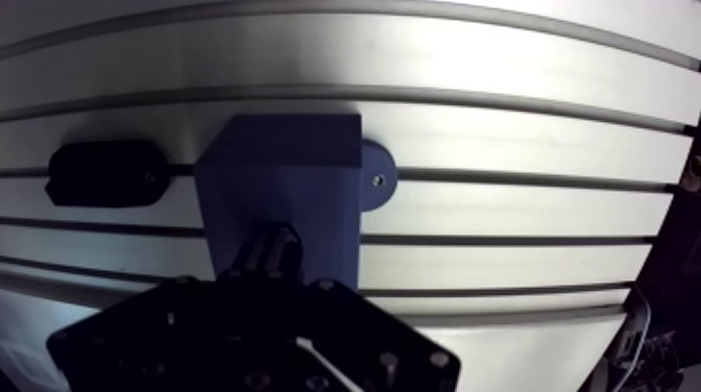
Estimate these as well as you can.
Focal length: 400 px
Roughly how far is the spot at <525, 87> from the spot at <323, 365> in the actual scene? 19.3 cm
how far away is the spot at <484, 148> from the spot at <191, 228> 20.9 cm
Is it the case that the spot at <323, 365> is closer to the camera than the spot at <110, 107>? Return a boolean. true
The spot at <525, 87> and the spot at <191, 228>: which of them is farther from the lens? the spot at <191, 228>
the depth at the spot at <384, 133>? 23.0 cm
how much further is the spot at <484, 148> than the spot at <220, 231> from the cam 4.9 cm
